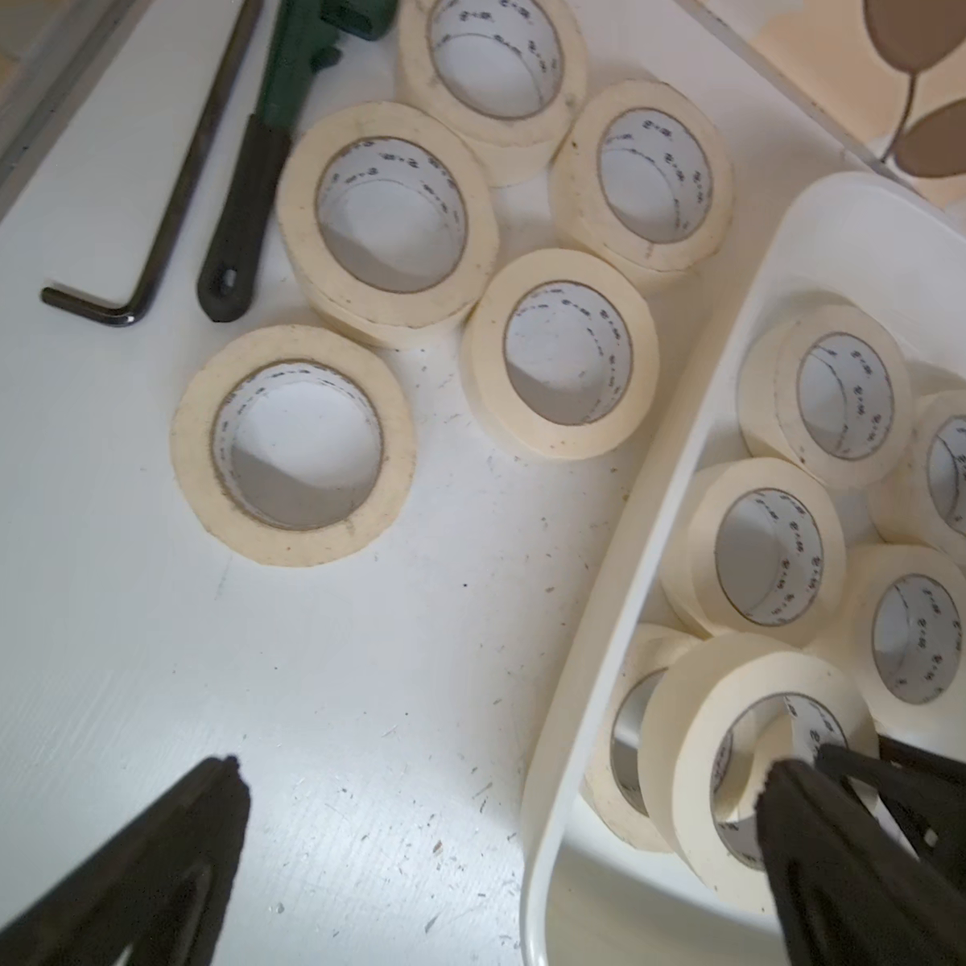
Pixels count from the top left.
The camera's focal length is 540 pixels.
Looking at this frame, how far are the fingertips from the roll located at (558,353)? I need it in millimetres. A rough figure will do.

285

